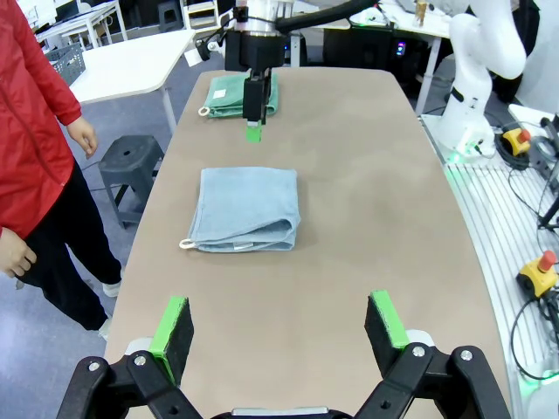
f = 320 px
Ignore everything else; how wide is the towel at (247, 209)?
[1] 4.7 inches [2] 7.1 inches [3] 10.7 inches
2
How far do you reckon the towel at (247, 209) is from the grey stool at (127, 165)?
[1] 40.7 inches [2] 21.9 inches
1
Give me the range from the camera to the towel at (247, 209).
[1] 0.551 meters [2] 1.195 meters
1
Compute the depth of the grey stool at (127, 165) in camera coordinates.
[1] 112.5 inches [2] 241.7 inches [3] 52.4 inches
3
